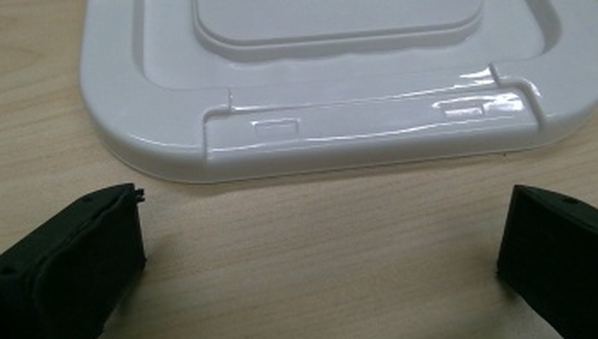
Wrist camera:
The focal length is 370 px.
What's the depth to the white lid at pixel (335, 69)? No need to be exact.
12 cm

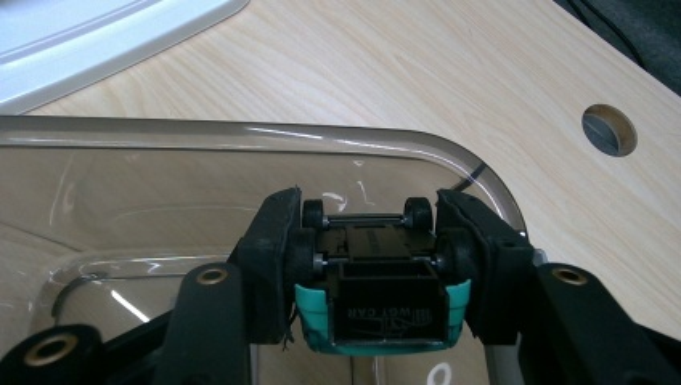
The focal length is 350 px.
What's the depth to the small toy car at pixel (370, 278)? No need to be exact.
7 cm

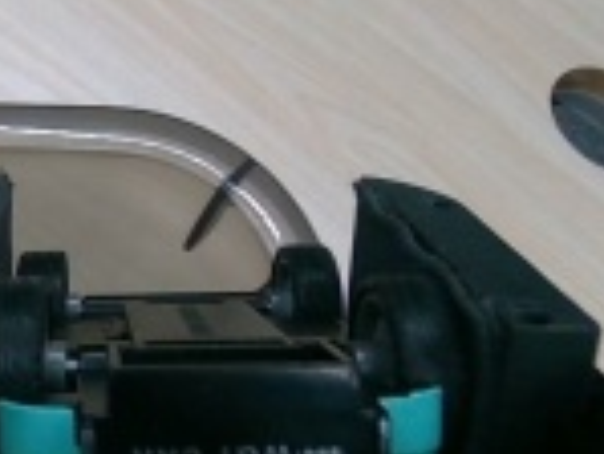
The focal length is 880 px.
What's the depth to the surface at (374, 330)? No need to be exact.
9 cm

